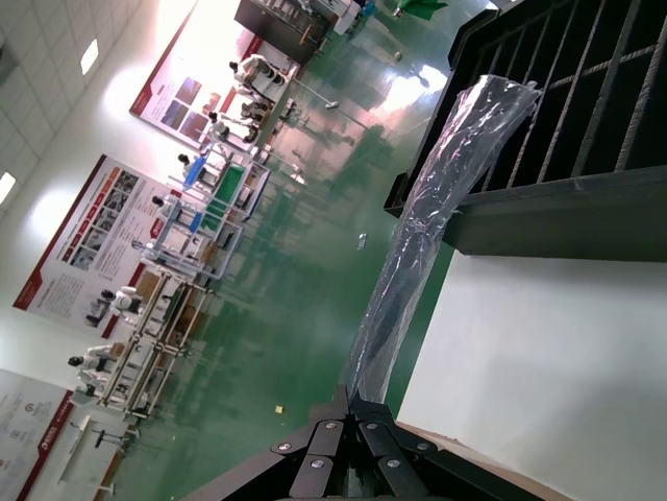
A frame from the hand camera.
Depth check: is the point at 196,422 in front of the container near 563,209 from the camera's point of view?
No

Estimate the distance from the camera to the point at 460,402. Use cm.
53 centimetres

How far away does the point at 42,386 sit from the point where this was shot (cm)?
606 centimetres

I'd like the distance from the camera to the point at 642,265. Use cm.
41 centimetres

